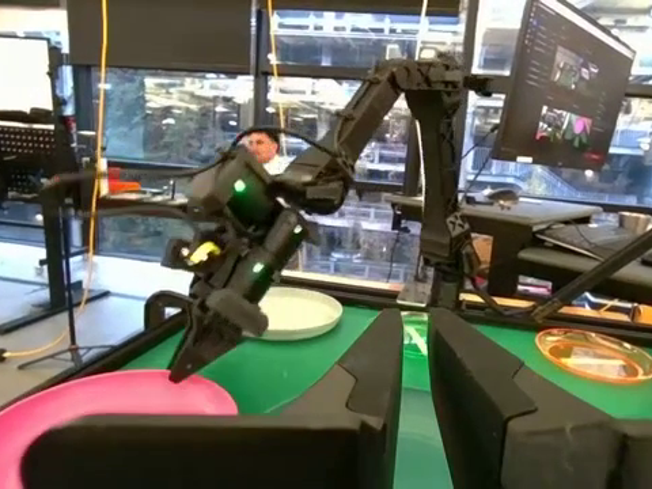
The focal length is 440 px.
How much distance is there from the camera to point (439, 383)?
0.289 feet

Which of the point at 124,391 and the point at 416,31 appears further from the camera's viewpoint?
the point at 416,31

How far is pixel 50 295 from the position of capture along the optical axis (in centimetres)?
254.4

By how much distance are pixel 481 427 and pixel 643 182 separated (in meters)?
3.641

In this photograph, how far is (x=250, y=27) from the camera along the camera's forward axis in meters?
3.068

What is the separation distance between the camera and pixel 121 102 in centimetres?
351.5

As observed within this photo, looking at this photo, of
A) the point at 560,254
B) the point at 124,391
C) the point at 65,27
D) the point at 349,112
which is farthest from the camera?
the point at 65,27

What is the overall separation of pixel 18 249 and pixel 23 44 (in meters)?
1.758

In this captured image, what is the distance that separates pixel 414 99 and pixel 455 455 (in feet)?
1.909

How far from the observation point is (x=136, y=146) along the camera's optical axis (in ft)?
11.650

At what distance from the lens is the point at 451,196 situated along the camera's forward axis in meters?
0.648

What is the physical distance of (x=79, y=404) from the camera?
1.379 ft

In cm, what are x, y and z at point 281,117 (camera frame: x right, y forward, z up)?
(-31.3, 326.8, 92.7)

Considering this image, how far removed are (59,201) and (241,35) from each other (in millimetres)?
1719

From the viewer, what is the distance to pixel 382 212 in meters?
3.202

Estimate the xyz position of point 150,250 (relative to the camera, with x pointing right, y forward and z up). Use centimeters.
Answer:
(-133.8, 352.2, -4.8)

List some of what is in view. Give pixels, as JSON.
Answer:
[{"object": "table", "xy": [340, 356]}]

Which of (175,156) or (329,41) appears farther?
(175,156)
